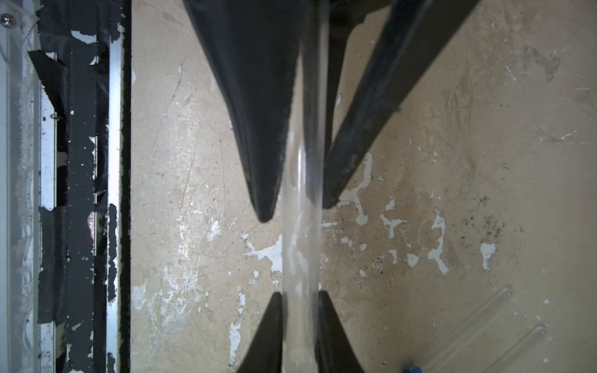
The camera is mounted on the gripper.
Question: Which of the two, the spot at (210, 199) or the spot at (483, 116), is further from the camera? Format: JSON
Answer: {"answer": "spot at (483, 116)"}

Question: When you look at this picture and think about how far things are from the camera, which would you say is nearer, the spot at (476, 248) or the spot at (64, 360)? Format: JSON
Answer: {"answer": "spot at (64, 360)"}

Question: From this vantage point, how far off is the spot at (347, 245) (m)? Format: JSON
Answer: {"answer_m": 0.218}

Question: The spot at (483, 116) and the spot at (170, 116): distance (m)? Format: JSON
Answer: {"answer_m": 0.329}

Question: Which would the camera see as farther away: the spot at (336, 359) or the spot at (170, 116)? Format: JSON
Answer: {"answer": "spot at (170, 116)"}

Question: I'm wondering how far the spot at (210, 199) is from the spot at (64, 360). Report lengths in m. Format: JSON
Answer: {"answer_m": 0.177}

